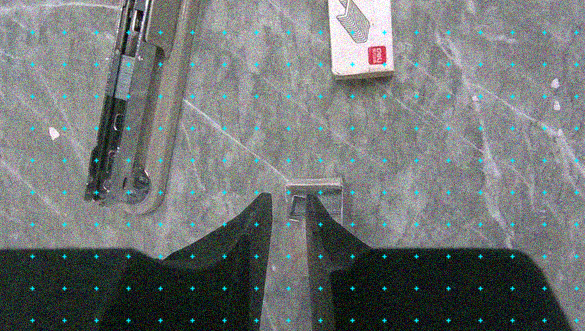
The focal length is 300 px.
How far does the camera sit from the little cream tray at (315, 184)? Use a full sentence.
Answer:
The scene depth at the little cream tray at (315, 184) is 0.165 meters.
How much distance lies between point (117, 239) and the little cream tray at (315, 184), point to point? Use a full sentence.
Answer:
The distance from point (117, 239) to the little cream tray at (315, 184) is 0.150 meters.
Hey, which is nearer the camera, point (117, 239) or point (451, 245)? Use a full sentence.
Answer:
When point (117, 239) and point (451, 245) are compared by distance to the camera, the closer is point (451, 245).
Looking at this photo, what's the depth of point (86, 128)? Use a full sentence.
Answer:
The distance from the camera to point (86, 128) is 0.204 meters.
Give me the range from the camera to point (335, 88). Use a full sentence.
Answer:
Point (335, 88) is at a depth of 0.167 meters.
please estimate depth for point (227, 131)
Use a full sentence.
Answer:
Point (227, 131) lies at roughly 0.183 meters from the camera.
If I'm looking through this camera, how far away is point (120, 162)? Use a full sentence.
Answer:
Relative to the camera, point (120, 162) sits at a depth of 0.168 meters.
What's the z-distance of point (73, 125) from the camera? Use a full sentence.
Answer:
The estimated depth of point (73, 125) from the camera is 0.206 meters.
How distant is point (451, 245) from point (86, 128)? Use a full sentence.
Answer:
Point (451, 245) lies at a distance from point (86, 128) of about 0.244 meters.
